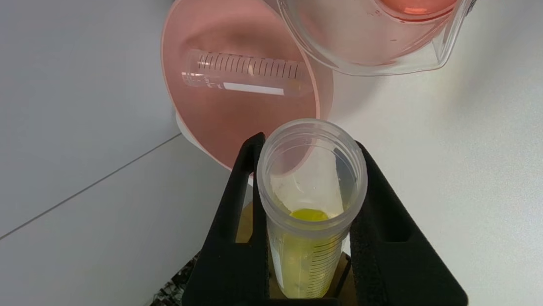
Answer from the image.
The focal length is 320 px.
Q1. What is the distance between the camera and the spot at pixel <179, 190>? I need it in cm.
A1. 54.7 centimetres.

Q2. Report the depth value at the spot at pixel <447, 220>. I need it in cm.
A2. 27.4 centimetres.

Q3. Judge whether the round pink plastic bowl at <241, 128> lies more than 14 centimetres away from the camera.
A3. Yes.

